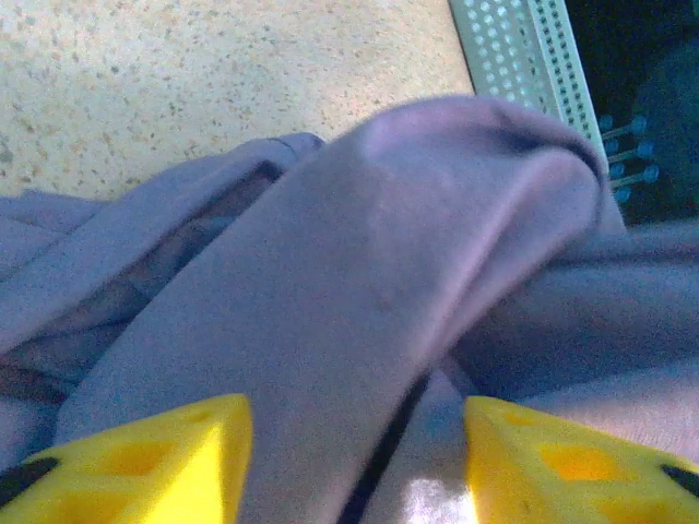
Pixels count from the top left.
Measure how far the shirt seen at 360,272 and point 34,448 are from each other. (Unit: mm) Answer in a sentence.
The shirt seen at 360,272 and point 34,448 sit about 119 millimeters from each other.
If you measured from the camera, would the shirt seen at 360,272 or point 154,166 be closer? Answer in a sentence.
Measured from the camera, the closer of the shirt seen at 360,272 and point 154,166 is the shirt seen at 360,272.
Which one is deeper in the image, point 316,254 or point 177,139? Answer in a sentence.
Of point 177,139 and point 316,254, the more distant from the viewpoint is point 177,139.
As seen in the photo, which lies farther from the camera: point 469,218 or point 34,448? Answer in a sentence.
Ranking point 469,218 and point 34,448 by depth, the farther comes out as point 34,448.
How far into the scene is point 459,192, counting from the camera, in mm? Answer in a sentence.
The distance between the lens and point 459,192 is 105 millimeters.
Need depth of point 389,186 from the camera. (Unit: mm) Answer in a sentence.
The distance from the camera to point 389,186 is 106 millimeters.
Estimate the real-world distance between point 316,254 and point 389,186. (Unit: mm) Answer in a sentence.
The Euclidean distance from point 316,254 to point 389,186 measures 25 millimeters.
